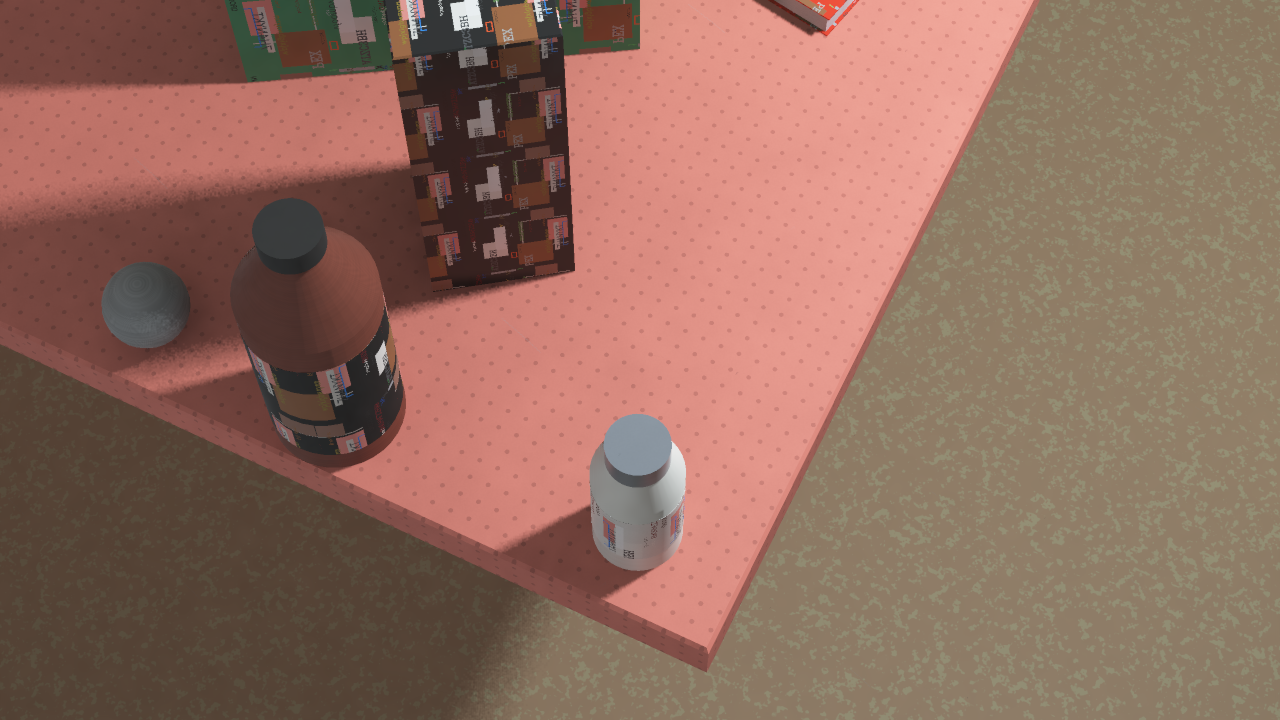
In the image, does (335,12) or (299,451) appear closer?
(299,451)

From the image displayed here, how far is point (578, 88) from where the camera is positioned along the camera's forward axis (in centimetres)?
111.0

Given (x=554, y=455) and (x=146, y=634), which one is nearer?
(x=554, y=455)

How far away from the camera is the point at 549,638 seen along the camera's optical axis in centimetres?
161.7

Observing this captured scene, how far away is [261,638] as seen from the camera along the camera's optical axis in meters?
1.617

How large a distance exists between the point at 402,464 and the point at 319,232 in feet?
0.570

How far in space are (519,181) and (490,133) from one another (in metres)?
0.045

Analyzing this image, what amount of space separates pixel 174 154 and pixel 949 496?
79.7 cm

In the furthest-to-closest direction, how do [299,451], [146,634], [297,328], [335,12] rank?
[146,634]
[335,12]
[299,451]
[297,328]

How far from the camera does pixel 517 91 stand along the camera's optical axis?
909mm

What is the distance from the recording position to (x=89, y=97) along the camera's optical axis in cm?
110.6

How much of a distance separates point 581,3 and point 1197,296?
0.857 metres

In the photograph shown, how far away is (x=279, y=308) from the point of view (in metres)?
0.890

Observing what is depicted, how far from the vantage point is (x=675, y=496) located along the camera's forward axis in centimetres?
92.7

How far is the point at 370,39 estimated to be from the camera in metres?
1.088

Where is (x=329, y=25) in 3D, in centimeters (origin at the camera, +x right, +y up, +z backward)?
(-16.1, 17.4, -107.4)

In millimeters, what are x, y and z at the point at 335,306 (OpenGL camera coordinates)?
(-132, 23, -895)
